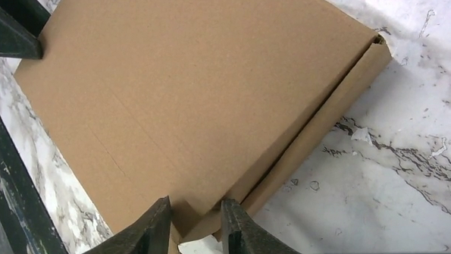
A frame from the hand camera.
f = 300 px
Input: how far in front of the tool tip is the plain brown cardboard paper box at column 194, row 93, along the approach
Output: around 4.6 cm
Input: Is the robot's tool lined up with the plain brown cardboard paper box, allowing 2 cm of error?
Output: nope
